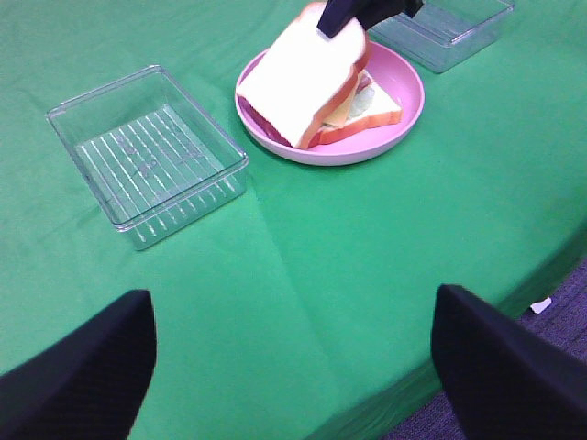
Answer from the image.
Q: In which direction and by how much should the end effector translate sideways to align with the bread slice @ (306, 73)?
A: right: 2.1 cm
Q: In this camera frame, is the bread slice @ (306, 73) above or below where the gripper is pointing, i.e. should it move up or down?
A: up
Q: Along the gripper's pointing direction, how far is the fingertip plane from the bread slice @ (306, 73)?
A: 37.9 cm
